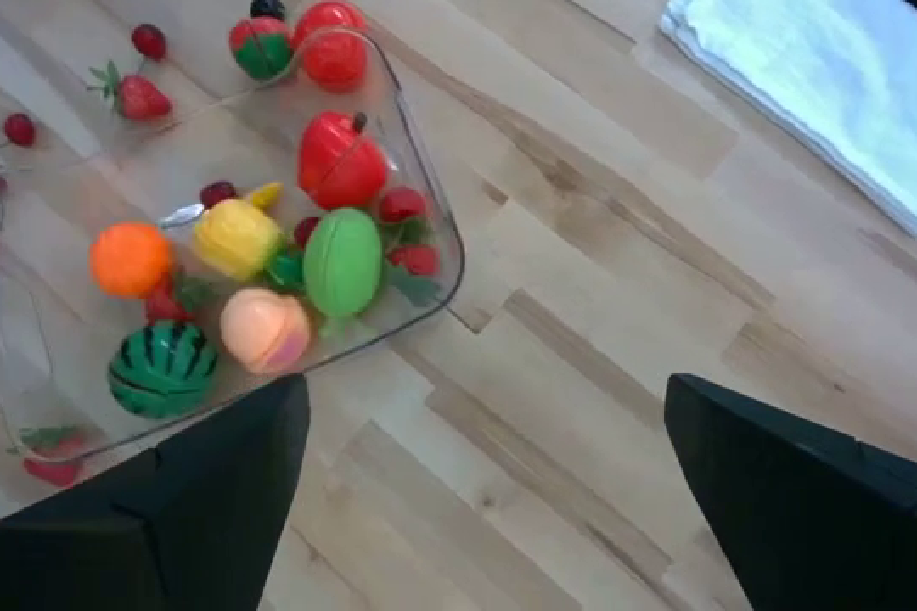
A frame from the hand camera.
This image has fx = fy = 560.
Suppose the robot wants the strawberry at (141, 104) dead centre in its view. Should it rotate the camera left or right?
left
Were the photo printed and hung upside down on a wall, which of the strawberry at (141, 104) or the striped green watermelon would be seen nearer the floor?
the strawberry
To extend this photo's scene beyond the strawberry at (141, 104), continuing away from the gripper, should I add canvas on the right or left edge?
left
